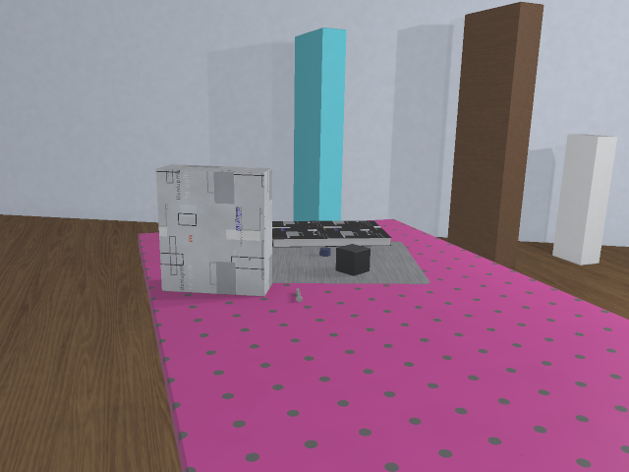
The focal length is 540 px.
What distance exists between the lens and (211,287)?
32.94 inches

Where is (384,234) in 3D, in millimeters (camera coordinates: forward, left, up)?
(1159, -151, 3)

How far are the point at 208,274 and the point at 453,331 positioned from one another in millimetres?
372

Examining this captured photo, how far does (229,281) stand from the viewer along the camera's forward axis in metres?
0.831

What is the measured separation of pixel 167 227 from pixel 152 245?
31.0cm

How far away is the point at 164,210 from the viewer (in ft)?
2.681

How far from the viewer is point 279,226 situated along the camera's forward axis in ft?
3.985

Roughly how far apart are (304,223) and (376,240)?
0.197 meters

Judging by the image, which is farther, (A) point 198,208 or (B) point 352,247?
(B) point 352,247

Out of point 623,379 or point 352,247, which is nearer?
point 623,379

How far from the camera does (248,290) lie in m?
0.830

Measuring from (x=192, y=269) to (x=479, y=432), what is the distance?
19.63 inches

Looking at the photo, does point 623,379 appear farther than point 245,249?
No

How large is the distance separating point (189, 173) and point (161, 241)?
0.374ft

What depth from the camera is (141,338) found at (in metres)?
2.212

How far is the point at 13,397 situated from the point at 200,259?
1318 mm

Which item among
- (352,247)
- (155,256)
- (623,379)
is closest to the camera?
(623,379)

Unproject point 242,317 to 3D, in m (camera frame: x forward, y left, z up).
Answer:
(0.750, 0.099, -0.111)

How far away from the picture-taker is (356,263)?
0.929 metres

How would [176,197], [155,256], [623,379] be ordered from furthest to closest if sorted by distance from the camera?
[155,256]
[176,197]
[623,379]

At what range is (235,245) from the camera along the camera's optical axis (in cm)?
81.6

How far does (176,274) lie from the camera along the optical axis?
0.839 meters

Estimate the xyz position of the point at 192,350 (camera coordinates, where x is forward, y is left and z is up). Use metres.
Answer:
(0.649, 0.144, -0.135)
